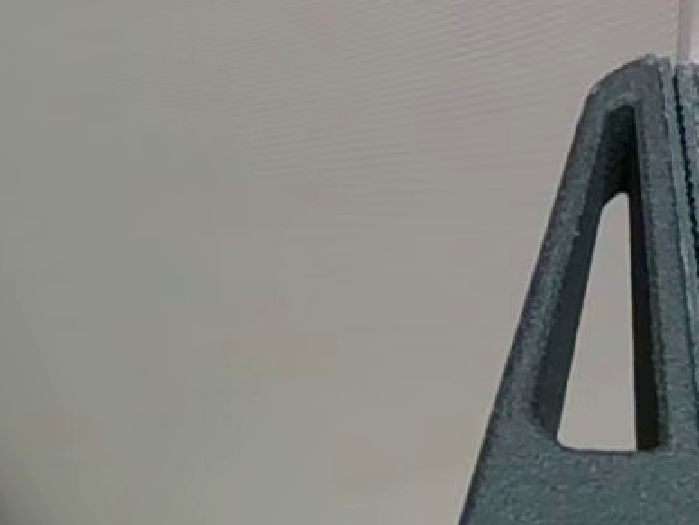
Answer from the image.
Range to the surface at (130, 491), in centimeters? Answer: About 76.7 cm from the camera.
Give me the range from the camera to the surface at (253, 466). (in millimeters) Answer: The depth is 741 mm.
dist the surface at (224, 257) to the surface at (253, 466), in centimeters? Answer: That's roughly 18.5 cm.
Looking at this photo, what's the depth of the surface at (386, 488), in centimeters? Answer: Close to 75.2 cm.
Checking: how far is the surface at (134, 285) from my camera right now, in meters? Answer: 0.625 m or so.
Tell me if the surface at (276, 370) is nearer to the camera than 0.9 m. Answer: Yes
